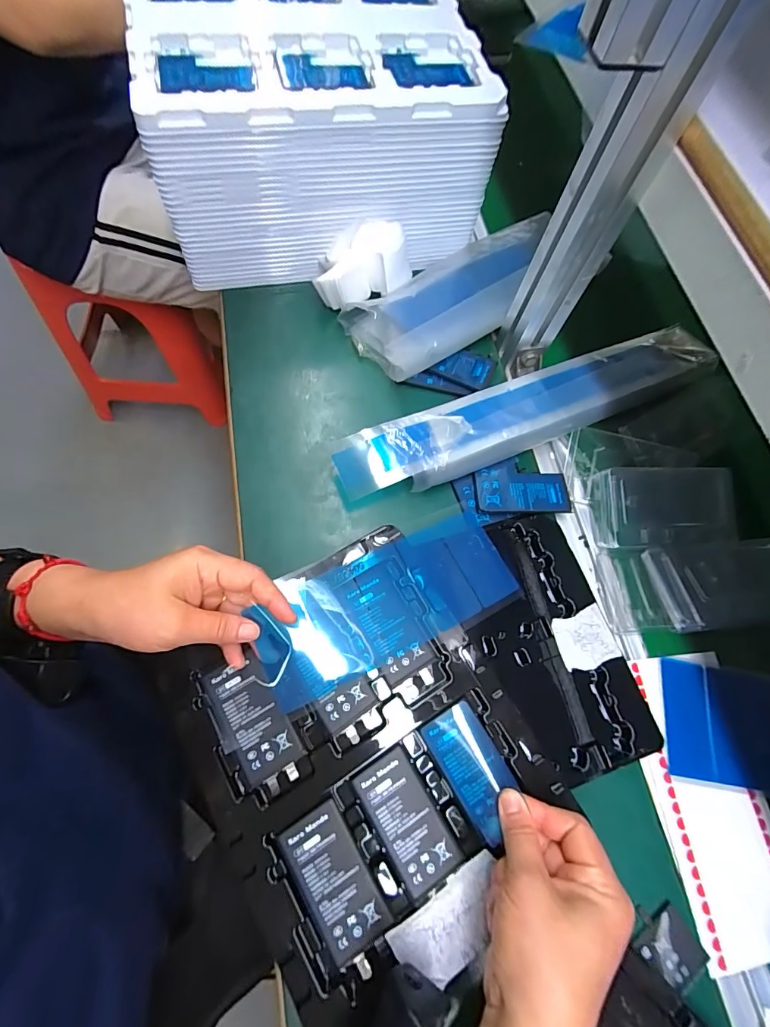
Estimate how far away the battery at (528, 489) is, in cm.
40.5
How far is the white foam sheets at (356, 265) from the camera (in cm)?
44.7
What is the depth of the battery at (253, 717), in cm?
31.0
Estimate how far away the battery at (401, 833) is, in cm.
29.5
